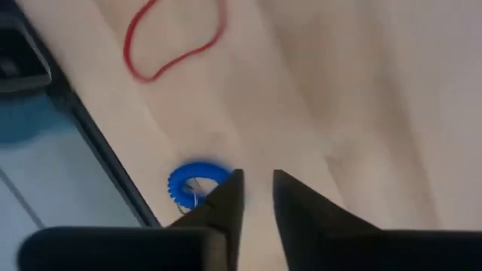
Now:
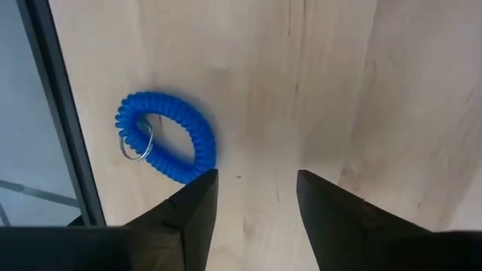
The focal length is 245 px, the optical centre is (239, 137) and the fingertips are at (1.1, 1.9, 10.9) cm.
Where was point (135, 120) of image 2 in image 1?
[180, 188]
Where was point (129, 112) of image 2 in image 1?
[175, 185]
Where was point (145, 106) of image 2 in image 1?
[183, 176]
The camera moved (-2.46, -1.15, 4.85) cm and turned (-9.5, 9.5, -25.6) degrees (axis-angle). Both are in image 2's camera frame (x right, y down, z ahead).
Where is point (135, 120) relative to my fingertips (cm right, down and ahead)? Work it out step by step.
Match in image 1: (180, 188)
Lens distortion: small
Without the rotation = (180, 188) rotated by (9.5, -9.5, 25.6) degrees = (129, 109)
Disparity in y = 109 − 120 = -11 px
Pixels from centre = 109 − 137 = -28 px
Depth = (focal length × move down − pixels from centre × move ahead) / disparity = (245 × (-1.15) − (-28) × 4.85) / (-11) = (-281.75 − (-135.8)) / (-11) = -145.95 / (-11) = 13.3 cm
Right of the camera = (x − centre x) × depth / focal length = (135 − 239) × 13.3 / 245 = -5.6 cm
Down from the camera = (y − centre y) × depth / focal length = (120 − 137) × 13.3 / 245 = -0.9 cm
Offset = (right, down, depth) − fingertips = (-5.6, -0.9, 13.3) − (1.1, 1.9, 10.9) = (-6.7, -2.8, 2.4) cm
Between the fingers? no
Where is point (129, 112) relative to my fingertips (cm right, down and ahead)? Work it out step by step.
Match in image 1: (175, 185)
Lens distortion: small, but the shift is too small to rely on once the turn is undone
Depth by eye ≈ 12.6 cm
Right of the camera = (x − centre x) × depth / focal length = (129 − 239) × 12.6 / 245 = -5.7 cm
Down from the camera = (y − centre y) × depth / focal length = (112 − 137) × 12.6 / 245 = -1.3 cm
Offset = (right, down, depth) − fingertips = (-5.7, -1.3, 12.6) − (1.1, 1.9, 10.9) = (-6.8, -3.2, 1.7) cm
Between the fingers? no
